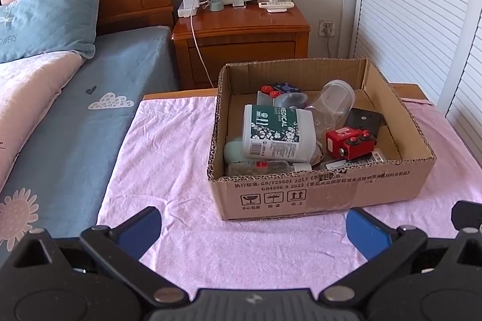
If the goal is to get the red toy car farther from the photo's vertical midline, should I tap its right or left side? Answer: Left
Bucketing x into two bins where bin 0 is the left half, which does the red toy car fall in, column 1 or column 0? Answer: Column 1
